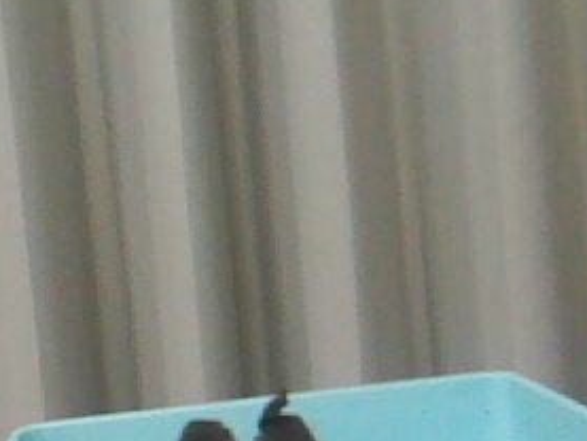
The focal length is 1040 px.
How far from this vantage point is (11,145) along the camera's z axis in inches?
25.10

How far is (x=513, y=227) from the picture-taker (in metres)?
0.689

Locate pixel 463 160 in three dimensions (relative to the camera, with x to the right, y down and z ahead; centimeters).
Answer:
(11.2, -4.0, 69.9)

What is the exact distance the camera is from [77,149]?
67.5 cm

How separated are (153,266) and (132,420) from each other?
0.219 metres

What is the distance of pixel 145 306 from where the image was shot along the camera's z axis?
2.179 ft

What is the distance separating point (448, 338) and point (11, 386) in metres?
0.288

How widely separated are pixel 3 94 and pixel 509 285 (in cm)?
34.6

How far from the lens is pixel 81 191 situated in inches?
26.48

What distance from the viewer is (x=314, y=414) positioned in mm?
467

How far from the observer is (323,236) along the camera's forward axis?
0.675 m

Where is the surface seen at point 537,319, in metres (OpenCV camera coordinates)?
(0.161, 0.065, 0.700)

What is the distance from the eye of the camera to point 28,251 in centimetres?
63.7

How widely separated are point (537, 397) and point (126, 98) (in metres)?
0.356

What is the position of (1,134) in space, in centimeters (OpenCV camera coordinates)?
(-18.1, -5.3, 63.9)

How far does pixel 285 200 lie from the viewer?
26.80 inches
